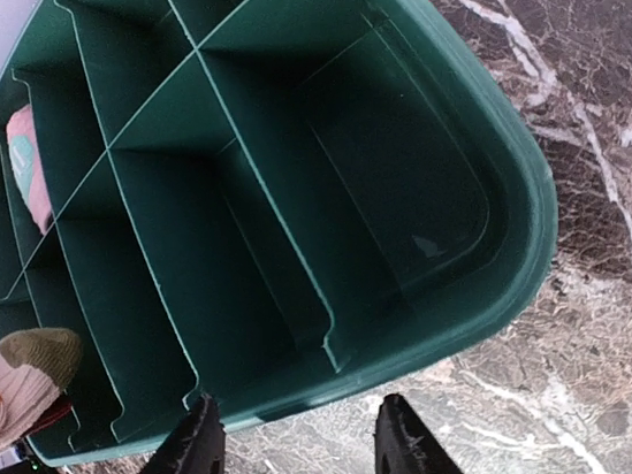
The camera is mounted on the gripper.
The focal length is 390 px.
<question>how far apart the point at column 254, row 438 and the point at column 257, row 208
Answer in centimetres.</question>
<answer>13.2</answer>
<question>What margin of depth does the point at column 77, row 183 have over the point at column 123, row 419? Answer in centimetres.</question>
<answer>4.2</answer>
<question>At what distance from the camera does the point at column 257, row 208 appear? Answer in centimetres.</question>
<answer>19.2</answer>
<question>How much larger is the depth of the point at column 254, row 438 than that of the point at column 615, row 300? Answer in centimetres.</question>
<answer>8.2</answer>
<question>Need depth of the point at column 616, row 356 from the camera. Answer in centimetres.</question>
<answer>12.5</answer>
